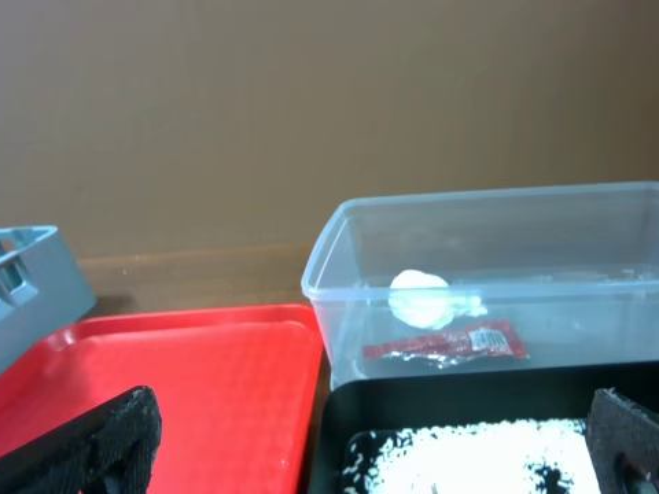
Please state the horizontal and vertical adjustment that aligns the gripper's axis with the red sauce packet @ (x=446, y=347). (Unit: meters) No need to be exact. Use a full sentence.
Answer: In the tool frame, pointing the fingers straight at the red sauce packet @ (x=446, y=347) calls for a shift of 0.05 m right and 0.12 m down.
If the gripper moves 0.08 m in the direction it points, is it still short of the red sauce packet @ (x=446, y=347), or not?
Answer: Yes.
